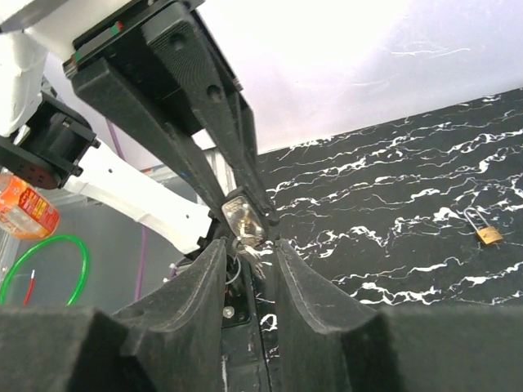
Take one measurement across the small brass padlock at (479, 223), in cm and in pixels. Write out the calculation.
Actual size ~ 7.4 cm
Edges: (468, 208), (494, 243)
Size in the image = sqrt((494 - 468)**2 + (243 - 208)**2) = 44 px
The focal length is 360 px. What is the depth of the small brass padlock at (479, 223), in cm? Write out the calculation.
Distance = focal length * actual size / size in the image = 360 * 7.4 / 44 = 60.5 cm
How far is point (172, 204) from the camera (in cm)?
49.8
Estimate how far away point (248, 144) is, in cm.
23.6
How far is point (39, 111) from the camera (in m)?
0.414
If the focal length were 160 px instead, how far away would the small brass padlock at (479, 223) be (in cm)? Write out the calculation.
Distance = focal length * actual size / size in the image = 160 * 7.4 / 44 = 26.9 cm
